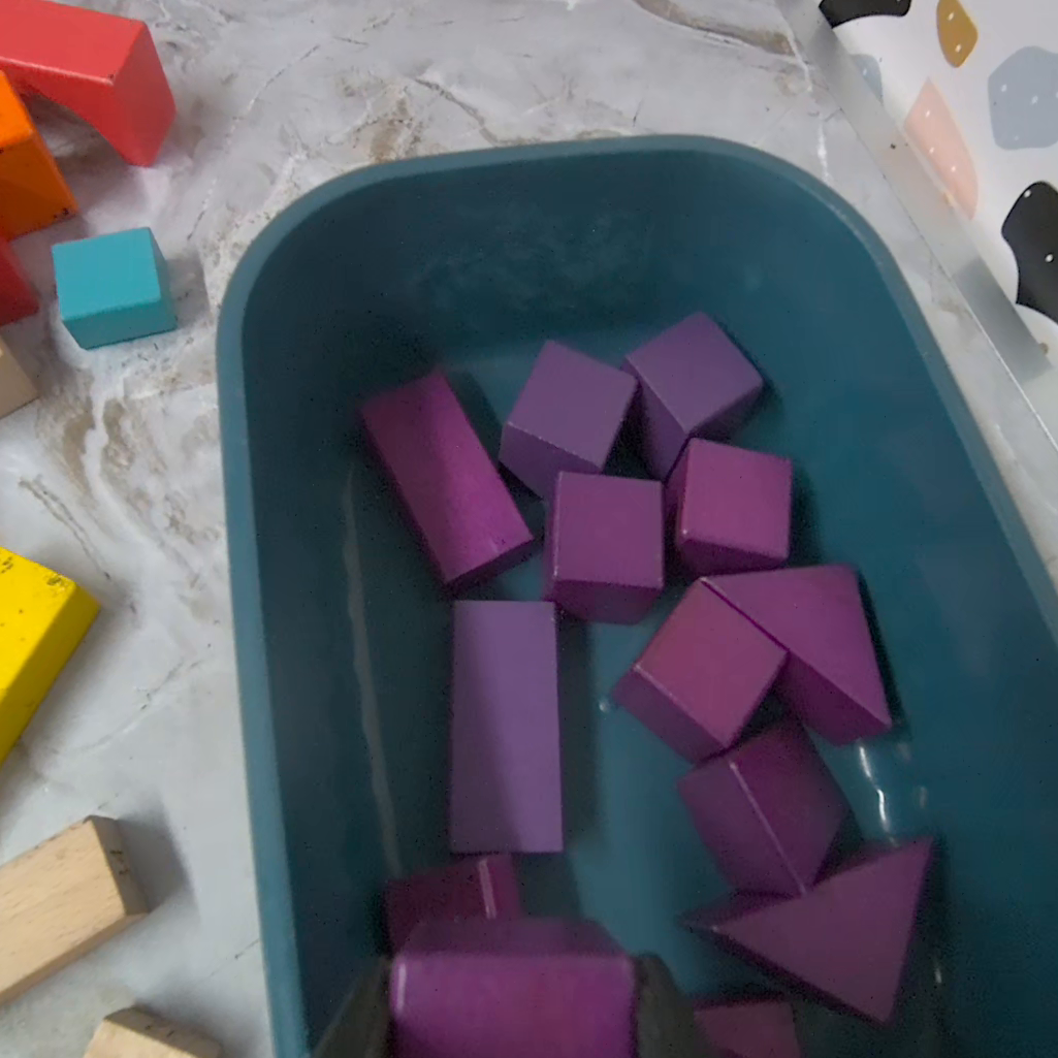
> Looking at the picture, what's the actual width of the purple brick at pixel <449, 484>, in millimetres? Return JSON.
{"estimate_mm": 28}
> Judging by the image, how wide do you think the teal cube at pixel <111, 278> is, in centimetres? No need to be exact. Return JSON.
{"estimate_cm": 3}
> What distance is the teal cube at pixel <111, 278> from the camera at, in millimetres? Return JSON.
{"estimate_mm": 214}
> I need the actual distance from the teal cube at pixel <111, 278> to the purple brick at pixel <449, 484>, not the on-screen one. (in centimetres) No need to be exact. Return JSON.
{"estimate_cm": 12}
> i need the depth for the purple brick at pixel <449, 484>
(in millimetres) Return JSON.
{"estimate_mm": 198}
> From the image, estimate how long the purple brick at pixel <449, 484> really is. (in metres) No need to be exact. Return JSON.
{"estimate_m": 0.06}
